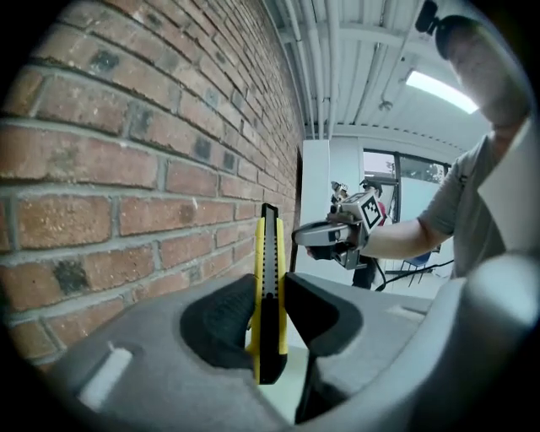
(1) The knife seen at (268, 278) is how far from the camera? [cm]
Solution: 10.2
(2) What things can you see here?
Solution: Brick wall, yellow and black tool, gripper fingers, person, handheld device, ceiling light, windows
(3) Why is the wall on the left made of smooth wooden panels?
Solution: It isn't wooden; the wall on the left is made of brick.
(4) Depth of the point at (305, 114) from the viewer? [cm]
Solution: 191.9
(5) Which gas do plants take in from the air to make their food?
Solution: Carbon dioxide
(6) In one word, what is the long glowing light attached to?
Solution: Ceiling
